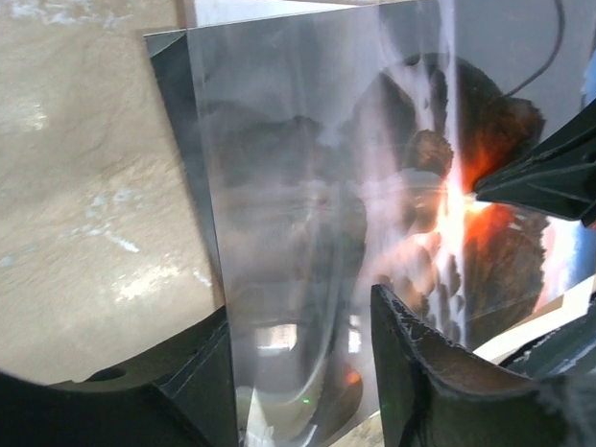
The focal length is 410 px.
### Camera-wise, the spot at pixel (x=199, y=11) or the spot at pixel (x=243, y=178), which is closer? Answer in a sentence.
Comparing how far the spot at pixel (x=199, y=11) and the spot at pixel (x=243, y=178) are from the camera, the nearer is the spot at pixel (x=199, y=11).

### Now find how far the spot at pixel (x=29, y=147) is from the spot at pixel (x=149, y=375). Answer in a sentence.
The vector from the spot at pixel (x=149, y=375) to the spot at pixel (x=29, y=147) has a length of 16.0 cm.

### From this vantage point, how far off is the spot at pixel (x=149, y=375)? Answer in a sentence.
The spot at pixel (x=149, y=375) appears at a camera distance of 7.3 cm.

